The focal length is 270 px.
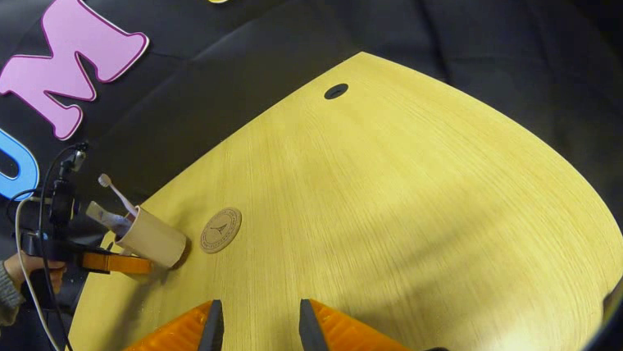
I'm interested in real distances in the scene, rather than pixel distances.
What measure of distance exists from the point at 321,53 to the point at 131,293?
0.736 metres

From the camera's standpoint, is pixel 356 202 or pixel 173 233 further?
pixel 173 233

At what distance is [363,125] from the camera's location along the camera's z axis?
377mm

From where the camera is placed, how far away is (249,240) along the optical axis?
33.3 cm

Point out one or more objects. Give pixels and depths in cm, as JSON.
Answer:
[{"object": "coaster", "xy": [221, 230], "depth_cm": 37.7}, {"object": "cup", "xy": [152, 238], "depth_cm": 32.6}, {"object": "desktop", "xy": [418, 215], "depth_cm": 23.2}]

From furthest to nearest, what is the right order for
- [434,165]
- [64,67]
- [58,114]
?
[58,114] → [64,67] → [434,165]

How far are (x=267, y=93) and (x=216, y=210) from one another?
35.0 centimetres

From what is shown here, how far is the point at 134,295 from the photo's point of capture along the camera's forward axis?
374 millimetres

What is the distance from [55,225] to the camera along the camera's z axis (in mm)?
214

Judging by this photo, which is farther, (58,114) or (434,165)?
(58,114)

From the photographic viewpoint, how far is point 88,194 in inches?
23.17

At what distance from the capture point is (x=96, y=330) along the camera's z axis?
1.137ft

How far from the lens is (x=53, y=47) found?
0.295 metres

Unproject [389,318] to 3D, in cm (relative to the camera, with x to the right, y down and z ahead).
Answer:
(6.9, 12.3, 17.4)

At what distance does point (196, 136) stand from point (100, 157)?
0.280m

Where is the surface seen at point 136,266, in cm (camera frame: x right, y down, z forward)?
(-26.0, 15.9, 31.3)

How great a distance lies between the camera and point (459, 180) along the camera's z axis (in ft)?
0.751

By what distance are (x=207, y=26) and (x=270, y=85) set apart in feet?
0.717
